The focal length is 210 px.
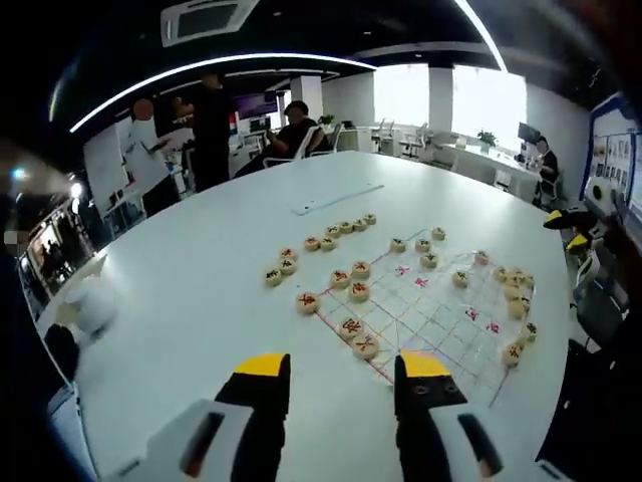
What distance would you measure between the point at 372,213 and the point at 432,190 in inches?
10.65

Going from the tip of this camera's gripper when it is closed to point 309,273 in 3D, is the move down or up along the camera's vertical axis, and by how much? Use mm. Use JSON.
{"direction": "up", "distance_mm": 30}

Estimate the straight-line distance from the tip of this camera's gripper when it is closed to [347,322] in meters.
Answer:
0.103

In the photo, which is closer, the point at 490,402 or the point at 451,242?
the point at 490,402

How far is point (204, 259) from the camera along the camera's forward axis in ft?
1.150

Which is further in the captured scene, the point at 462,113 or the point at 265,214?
the point at 462,113

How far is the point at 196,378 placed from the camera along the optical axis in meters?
0.172

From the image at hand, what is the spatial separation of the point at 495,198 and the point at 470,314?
56.1 cm

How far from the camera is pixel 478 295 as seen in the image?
248 mm

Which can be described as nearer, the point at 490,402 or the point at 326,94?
the point at 490,402

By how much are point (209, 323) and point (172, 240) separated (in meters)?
0.354

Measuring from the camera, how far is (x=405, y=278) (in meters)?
0.287

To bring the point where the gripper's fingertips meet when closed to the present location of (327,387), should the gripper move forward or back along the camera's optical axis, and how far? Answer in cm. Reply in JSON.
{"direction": "forward", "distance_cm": 5.1}

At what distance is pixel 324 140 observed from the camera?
2243 millimetres

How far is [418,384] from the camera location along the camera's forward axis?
77 millimetres

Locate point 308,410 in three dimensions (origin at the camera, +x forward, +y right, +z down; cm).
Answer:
(15.6, -2.5, 13.8)

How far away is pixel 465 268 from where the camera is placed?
0.965ft

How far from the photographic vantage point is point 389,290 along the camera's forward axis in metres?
0.272

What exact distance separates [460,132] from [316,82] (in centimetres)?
406.7

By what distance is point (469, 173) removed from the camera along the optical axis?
232.3 cm

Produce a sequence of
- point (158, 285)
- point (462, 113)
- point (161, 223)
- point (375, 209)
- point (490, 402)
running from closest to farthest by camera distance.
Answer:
point (490, 402) → point (158, 285) → point (375, 209) → point (161, 223) → point (462, 113)

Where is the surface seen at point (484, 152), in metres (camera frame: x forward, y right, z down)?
(1.865, 1.803, -1.309)

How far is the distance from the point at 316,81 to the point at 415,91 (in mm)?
2819

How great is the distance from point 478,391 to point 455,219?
1.243ft

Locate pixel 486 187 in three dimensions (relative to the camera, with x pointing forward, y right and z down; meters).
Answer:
(0.638, 0.583, -0.281)

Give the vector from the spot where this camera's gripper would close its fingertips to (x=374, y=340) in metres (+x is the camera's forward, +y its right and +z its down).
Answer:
(0.079, 0.042, 0.033)

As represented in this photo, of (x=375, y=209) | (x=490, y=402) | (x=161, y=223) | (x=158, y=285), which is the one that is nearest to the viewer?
(x=490, y=402)
